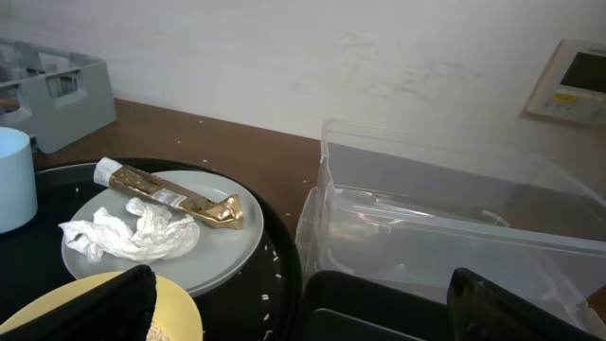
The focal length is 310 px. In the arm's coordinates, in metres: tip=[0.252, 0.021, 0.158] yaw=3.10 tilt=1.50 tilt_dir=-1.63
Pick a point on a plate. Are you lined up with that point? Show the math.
Plate: pixel (222, 251)
Spot straight below the gripper: below the picture
Error right in the picture ≈ -0.055 m
Error up in the picture ≈ 0.173 m
Picture right, in the arm's axes = (cos(yaw), sin(yaw)) = (cos(3.10), sin(3.10)) = (-0.999, 0.042)
Picture up, in the arm's axes = (-sin(yaw), cos(yaw)) = (-0.042, -0.999)
Move = error right × picture right + error up × picture up = -0.055 × (-0.999, 0.042) + 0.173 × (-0.042, -0.999) = (0.048, -0.175) m
New position = tip + move = (0.252, 0.021) + (0.048, -0.175) = (0.300, -0.154) m
Distance to move = √(0.048² + (-0.175)²) = 0.181 m
Lined up (within 0.02 m)? 0.181 ≥ 0.02, so no
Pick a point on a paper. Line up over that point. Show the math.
Paper: pixel (128, 231)
Spot straight below the gripper: below the picture
Error right in the picture ≈ -0.145 m
Error up in the picture ≈ 0.161 m
Picture right, in the arm's axes = (cos(yaw), sin(yaw)) = (cos(3.10), sin(3.10)) = (-0.999, 0.042)
Picture up, in the arm's axes = (-sin(yaw), cos(yaw)) = (-0.042, -0.999)
Move = error right × picture right + error up × picture up = -0.145 × (-0.999, 0.042) + 0.161 × (-0.042, -0.999) = (0.138, -0.167) m
New position = tip + move = (0.252, 0.021) + (0.138, -0.167) = (0.390, -0.146) m
Distance to move = √(0.138² + (-0.167)²) = 0.217 m
Lined up already (within 0.02 m)? 0.217 ≥ 0.02, so no
